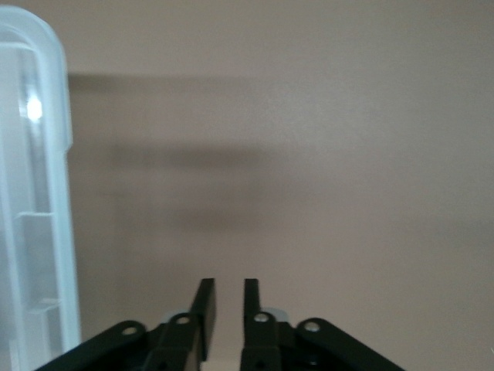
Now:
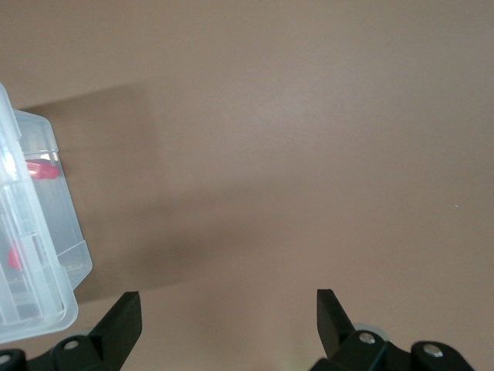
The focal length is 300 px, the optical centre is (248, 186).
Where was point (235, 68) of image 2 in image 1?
[239, 93]
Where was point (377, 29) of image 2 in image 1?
[456, 91]
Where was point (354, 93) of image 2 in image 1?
[397, 171]
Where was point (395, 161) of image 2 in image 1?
[426, 277]
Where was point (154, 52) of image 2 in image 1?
[128, 39]
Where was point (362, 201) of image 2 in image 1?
[366, 316]
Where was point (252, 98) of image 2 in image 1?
[252, 142]
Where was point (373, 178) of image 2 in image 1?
[390, 292]
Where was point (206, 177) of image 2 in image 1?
[162, 232]
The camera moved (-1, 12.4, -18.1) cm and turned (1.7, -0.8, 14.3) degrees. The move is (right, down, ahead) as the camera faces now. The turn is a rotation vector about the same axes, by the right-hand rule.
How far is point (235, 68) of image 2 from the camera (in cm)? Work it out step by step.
In image 1: (239, 93)
Lens distortion: small
With the camera's turn undone = (239, 93) rotated by (-1.7, 0.8, -14.3) degrees = (222, 107)
Disparity in y = 107 - 68 = 39 px
Pixels from centre = 107 - 186 = -79 px
Depth = (focal length * move down - pixels from centre * move ahead) / disparity = (300 * 12.4 - (-79) * (-18.1)) / 39 = (3720 - 1429.9) / 39 = 2290.1 / 39 = 58.7 cm
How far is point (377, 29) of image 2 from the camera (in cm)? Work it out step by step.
In image 1: (456, 91)
Lens distortion: small
With the camera's turn undone = (456, 91) rotated by (-1.7, 0.8, -14.3) degrees = (431, 51)
Disparity in x = 431 - 377 = 54 px
Pixels from centre = 431 - 248 = 183 px
Depth = (focal length * move right - pixels from centre * move ahead) / disparity = (300 * (-1) - 183 * (-18.1)) / 54 = (-300 - (-3312.3)) / 54 = 3012.3 / 54 = 55.8 cm
